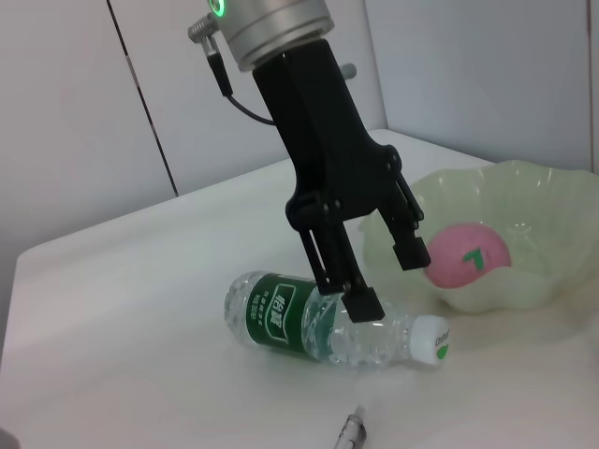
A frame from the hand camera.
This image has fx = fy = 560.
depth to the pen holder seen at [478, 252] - not in frame
